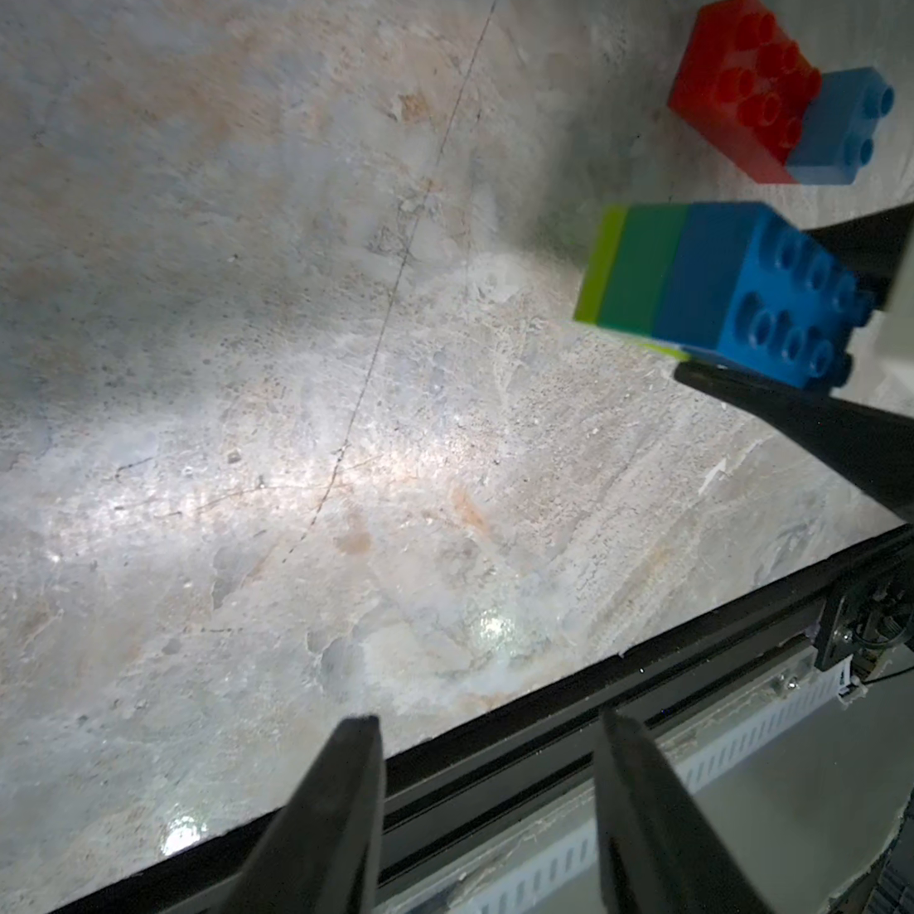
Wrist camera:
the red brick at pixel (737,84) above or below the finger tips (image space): above
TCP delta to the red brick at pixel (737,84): right 8 cm, up 10 cm, forward 15 cm
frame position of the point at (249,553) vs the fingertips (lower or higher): higher
